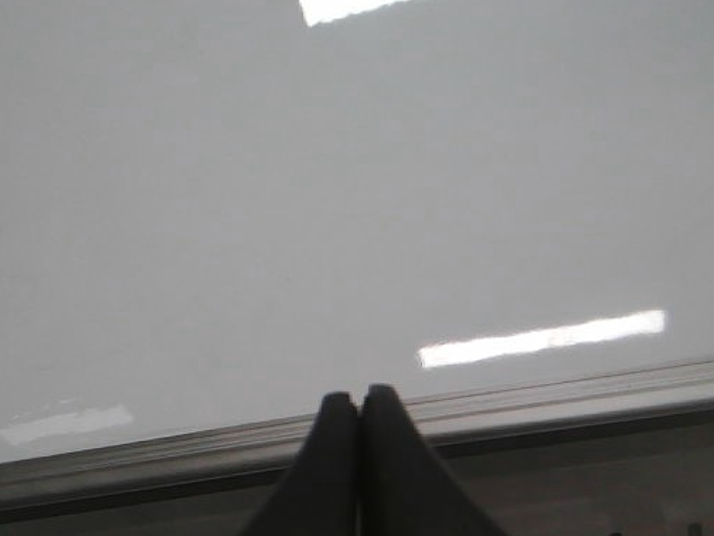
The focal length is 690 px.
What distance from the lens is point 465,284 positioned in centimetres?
31.4

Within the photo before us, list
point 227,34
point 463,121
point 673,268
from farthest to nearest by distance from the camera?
point 227,34
point 463,121
point 673,268

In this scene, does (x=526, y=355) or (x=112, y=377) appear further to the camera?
(x=112, y=377)

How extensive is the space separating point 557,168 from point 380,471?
253 millimetres

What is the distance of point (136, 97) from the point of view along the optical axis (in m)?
0.360

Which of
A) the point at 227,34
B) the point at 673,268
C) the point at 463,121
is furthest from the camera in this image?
the point at 227,34

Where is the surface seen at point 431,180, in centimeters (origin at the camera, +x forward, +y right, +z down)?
(32.4, 3.5, -4.1)

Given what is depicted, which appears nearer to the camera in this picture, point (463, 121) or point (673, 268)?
point (673, 268)

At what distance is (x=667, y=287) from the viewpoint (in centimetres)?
29.8

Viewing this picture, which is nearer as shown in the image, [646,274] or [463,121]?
[646,274]

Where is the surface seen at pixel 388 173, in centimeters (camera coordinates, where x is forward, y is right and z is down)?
(32.8, 1.5, -4.5)

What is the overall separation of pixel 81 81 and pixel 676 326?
315 mm

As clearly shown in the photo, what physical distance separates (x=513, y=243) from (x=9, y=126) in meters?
0.270

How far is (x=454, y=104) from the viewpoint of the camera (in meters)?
0.327

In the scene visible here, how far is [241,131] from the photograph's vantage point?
34.6 centimetres

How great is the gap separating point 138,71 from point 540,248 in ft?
0.733

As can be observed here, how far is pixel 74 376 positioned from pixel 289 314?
0.112m

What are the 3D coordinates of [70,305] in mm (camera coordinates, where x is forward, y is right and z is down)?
(350, -143, 19)

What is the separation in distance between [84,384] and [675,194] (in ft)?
0.944

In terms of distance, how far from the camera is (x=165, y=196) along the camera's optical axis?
349 mm

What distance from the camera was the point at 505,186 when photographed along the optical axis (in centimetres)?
31.7

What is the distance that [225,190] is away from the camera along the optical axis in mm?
343

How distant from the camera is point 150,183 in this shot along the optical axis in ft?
1.153
